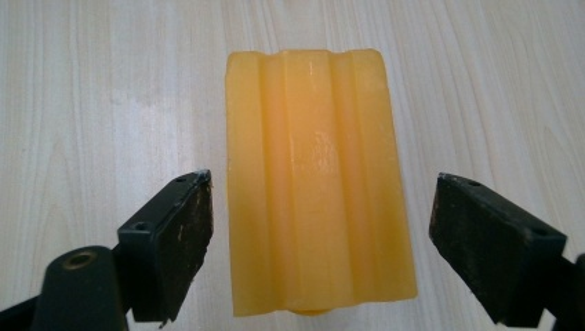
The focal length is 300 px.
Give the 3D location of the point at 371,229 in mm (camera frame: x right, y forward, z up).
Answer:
(31, 117, -25)

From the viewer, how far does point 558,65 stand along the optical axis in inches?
9.38

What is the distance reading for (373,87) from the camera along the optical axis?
128 millimetres

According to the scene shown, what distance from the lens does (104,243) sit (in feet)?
0.624

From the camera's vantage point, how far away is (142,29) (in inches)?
8.64

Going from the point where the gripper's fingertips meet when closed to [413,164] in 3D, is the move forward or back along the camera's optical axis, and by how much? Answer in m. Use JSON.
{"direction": "forward", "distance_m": 0.102}

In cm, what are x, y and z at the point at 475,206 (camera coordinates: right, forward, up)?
(4.7, 7.7, -1.1)

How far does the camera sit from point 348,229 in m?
0.117

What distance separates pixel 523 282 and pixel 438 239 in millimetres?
35

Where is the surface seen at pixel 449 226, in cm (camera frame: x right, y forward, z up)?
(4.6, 8.8, -1.8)

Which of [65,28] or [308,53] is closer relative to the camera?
[308,53]

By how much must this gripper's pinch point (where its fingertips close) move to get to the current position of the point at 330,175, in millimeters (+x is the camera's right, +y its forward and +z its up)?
(6, 7, 2)

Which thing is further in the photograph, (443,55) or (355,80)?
(443,55)

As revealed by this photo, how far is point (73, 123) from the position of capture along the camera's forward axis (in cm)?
20.3

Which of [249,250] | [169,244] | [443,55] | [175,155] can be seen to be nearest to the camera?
[169,244]

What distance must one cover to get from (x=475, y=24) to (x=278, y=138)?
21.9cm

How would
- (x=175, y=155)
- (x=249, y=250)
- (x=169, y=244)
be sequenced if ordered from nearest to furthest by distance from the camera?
(x=169, y=244), (x=249, y=250), (x=175, y=155)

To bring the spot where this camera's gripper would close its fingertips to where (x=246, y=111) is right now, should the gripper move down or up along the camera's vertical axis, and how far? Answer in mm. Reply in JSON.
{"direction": "up", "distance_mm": 29}

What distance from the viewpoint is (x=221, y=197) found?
20.1cm

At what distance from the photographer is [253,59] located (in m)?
0.129

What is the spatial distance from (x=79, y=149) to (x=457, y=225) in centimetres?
22.4

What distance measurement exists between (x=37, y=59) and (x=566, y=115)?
0.394 metres

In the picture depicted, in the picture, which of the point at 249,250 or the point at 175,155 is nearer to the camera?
the point at 249,250

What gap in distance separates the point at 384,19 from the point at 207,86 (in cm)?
14.6

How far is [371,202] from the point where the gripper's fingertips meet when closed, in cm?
2.5

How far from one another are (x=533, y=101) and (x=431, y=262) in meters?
0.151

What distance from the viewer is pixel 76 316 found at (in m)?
0.048
